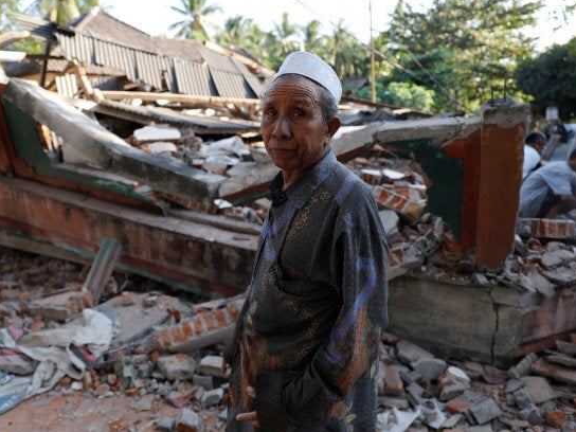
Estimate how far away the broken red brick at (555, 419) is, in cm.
290.4
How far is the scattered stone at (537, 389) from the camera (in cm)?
317.0
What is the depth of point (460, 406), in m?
3.006
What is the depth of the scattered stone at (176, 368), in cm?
319.7
